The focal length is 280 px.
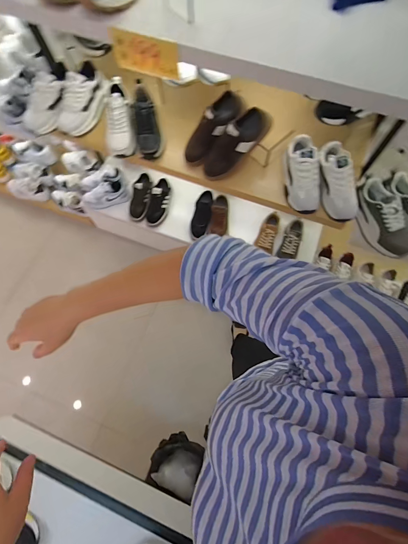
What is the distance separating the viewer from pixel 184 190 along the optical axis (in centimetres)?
139.3

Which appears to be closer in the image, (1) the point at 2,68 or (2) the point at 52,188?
(1) the point at 2,68

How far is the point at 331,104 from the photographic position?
0.83m

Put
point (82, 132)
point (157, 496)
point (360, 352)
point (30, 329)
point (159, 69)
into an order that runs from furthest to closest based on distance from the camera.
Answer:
point (82, 132) > point (157, 496) > point (159, 69) > point (30, 329) > point (360, 352)

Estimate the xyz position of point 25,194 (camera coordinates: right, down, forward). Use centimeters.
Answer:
(-105.7, -46.0, 167.2)

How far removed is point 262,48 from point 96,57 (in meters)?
0.61

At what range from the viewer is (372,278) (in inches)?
53.29

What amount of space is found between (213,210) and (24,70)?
90.5cm

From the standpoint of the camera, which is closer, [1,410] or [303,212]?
[303,212]

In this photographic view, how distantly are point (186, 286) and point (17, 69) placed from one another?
1.30 meters

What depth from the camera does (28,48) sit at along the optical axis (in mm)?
1051

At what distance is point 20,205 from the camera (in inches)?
73.41

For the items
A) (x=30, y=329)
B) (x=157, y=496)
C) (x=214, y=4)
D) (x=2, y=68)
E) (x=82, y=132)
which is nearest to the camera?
(x=30, y=329)

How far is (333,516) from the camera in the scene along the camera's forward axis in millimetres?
183

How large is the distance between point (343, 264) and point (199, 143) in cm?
90.9

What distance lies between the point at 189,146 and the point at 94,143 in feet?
1.26

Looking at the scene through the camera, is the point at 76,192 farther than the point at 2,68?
Yes

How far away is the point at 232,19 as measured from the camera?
0.73 m

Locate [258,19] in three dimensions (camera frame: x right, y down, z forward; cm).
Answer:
(13.7, -63.5, 71.1)

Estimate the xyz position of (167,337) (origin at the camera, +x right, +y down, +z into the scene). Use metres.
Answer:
(-0.147, 0.267, 1.130)

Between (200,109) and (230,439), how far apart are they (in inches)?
41.36

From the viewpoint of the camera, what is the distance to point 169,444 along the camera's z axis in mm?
1190

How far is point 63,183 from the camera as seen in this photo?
5.385ft
